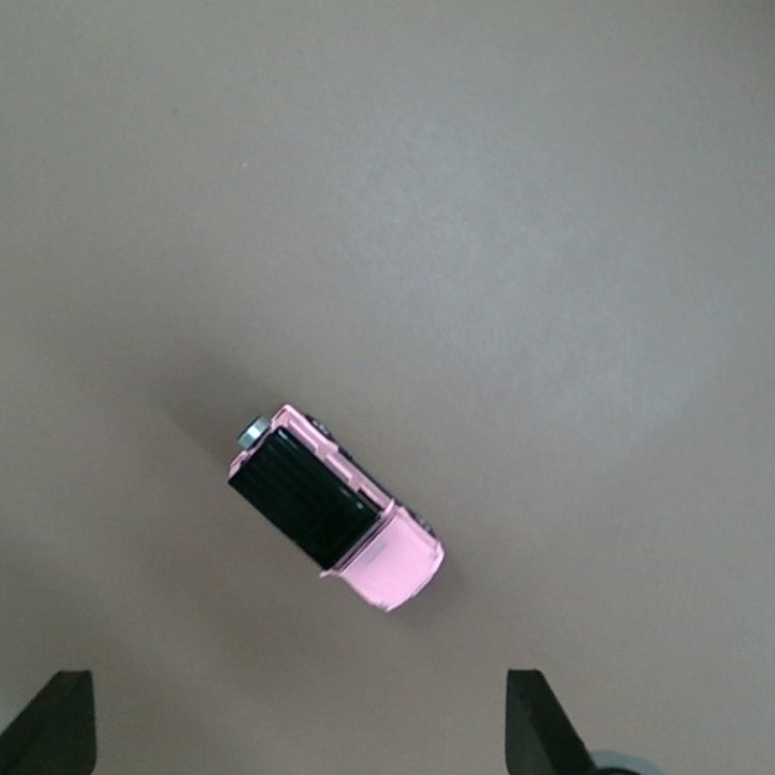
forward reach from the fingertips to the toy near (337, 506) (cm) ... 19
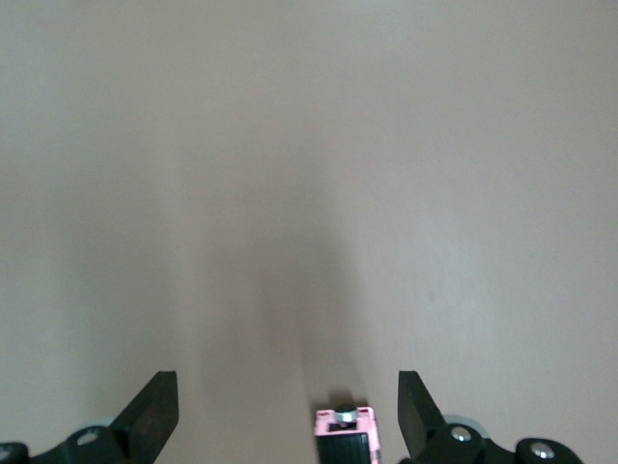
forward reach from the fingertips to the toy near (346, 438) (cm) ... 13
